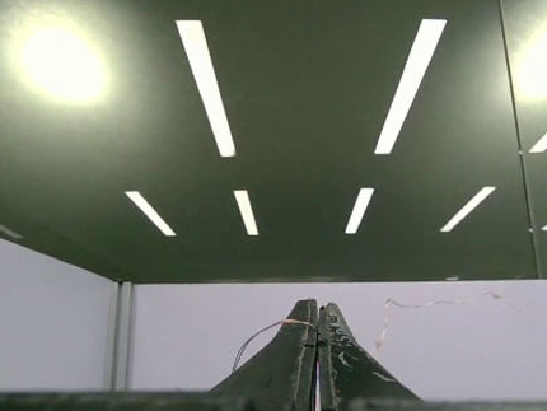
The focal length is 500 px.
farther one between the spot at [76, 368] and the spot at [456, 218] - the spot at [456, 218]
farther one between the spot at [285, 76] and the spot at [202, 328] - the spot at [285, 76]
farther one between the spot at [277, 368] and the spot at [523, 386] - the spot at [523, 386]
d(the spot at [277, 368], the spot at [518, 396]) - 80.8 centimetres
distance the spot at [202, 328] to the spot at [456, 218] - 49.6 centimetres
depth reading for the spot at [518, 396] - 74.0 centimetres
